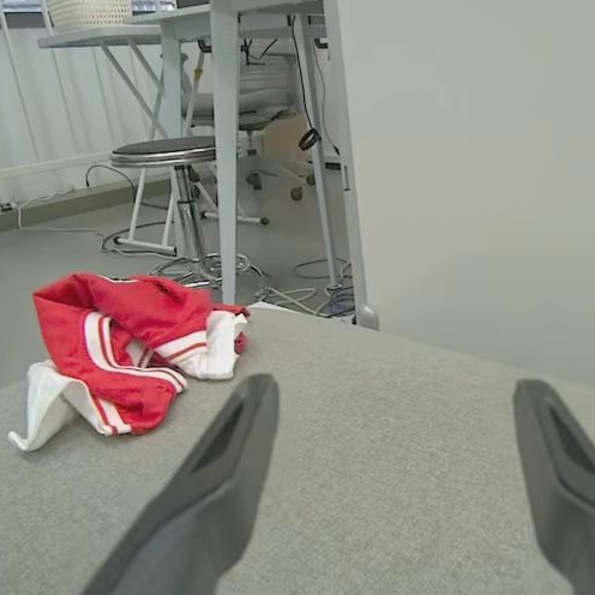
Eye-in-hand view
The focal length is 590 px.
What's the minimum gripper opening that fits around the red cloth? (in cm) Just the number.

14.2

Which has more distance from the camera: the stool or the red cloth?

stool

